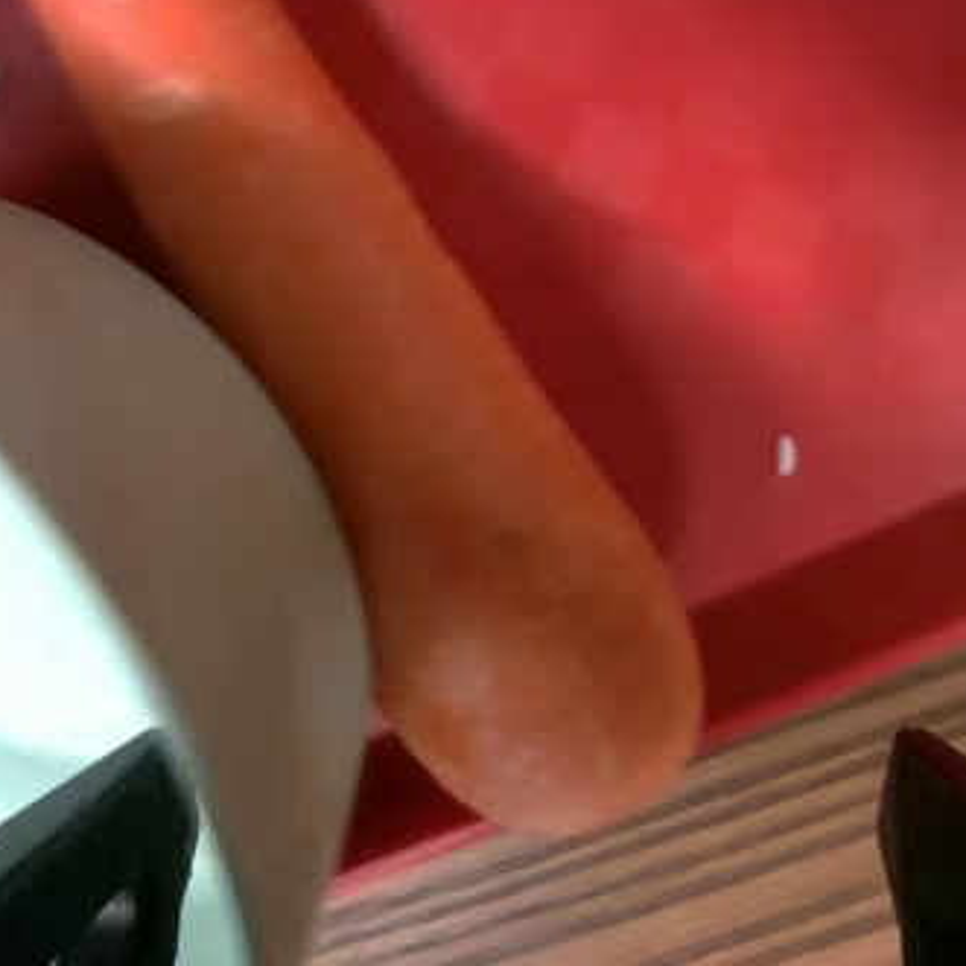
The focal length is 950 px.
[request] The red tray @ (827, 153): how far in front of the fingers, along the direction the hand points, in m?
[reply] ~0.060 meters
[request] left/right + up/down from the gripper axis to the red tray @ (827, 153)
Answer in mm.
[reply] 38 millimeters right, 51 millimeters up
